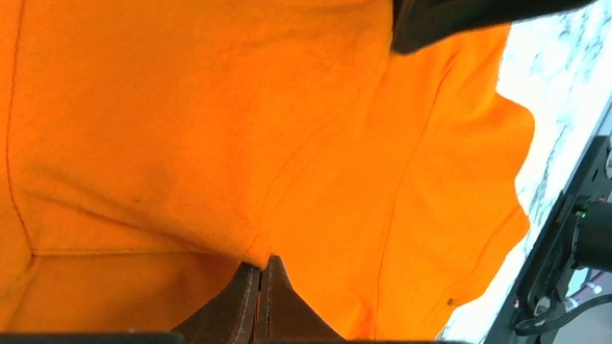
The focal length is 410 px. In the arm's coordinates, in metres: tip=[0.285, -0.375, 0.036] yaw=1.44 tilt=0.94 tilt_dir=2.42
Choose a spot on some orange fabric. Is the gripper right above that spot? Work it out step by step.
Orange fabric: at (164, 121)
Spot straight below the gripper: (249, 258)
Error right in the picture ≈ -0.035 m
Error up in the picture ≈ 0.050 m
Picture right, in the arm's axes = (cos(yaw), sin(yaw)) = (cos(1.44), sin(1.44)) = (0.130, 0.991)
Picture up, in the arm's axes = (-sin(yaw), cos(yaw)) = (-0.991, 0.130)
Move = error right × picture right + error up × picture up = -0.035 × (0.130, 0.991) + 0.050 × (-0.991, 0.130) = (-0.054, -0.028) m
Target = tip + move = (0.285, -0.375) + (-0.054, -0.028) = (0.231, -0.403) m
Length of the move = √((-0.054)² + (-0.028)²) = 0.061 m
Lined up (within 0.02 m)? 0.061 ≥ 0.02, so no
